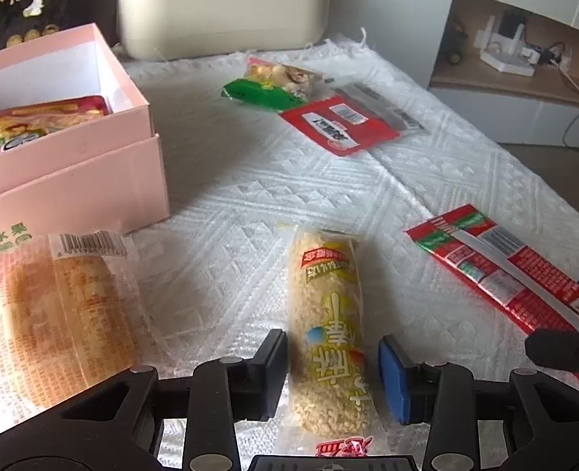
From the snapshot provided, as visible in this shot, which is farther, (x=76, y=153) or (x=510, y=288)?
(x=510, y=288)

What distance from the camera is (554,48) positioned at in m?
1.498

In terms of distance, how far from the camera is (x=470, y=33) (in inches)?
55.02

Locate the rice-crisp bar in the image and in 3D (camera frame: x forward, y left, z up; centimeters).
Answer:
(330,329), at (14.3, -1.4, -3.3)

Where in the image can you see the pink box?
(56, 192)

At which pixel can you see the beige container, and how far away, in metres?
[225,11], 0.380 metres

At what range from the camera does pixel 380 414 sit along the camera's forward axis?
0.147 metres

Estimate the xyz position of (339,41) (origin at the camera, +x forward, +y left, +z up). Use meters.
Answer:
(0.470, -0.058, 0.243)

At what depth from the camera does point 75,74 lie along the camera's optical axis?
0.301 m

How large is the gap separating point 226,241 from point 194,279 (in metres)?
0.029

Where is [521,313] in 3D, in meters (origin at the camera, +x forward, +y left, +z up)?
(0.174, -0.112, -0.038)

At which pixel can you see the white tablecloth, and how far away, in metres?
(275, 192), 0.245 metres

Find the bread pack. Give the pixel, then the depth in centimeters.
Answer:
(56, 318), 13.0 centimeters

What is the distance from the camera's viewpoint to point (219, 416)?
0.250 ft

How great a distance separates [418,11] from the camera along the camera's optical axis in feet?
3.283

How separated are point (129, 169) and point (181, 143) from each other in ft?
0.316

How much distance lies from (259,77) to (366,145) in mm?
115

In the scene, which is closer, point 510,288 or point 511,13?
point 510,288

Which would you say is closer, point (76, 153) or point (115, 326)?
point (115, 326)

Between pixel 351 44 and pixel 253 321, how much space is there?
1.327 ft

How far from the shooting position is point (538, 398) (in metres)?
0.071

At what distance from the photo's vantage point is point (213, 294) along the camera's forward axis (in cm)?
18.7
